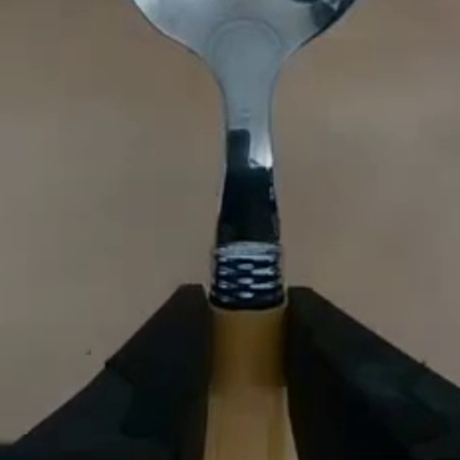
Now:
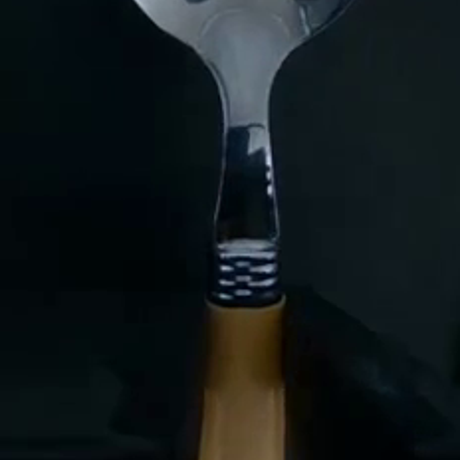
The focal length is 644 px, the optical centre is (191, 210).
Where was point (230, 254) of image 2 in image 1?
moved
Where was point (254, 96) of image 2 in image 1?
moved
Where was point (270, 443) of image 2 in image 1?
moved
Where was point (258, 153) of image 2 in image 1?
moved
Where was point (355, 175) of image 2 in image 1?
out of view
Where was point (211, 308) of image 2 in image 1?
on the gripper
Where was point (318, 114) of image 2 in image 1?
out of view
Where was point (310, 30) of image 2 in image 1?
moved
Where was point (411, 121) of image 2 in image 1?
out of view
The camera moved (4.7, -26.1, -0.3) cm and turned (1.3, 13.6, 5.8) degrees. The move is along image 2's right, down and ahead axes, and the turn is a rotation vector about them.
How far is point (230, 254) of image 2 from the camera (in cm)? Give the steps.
Same point in image 1: it moved, so can't triangulate
Estimated depth ≈ 9.6 cm
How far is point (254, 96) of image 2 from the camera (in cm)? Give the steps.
Same point in image 1: it moved, so can't triangulate
Estimated depth ≈ 9.2 cm
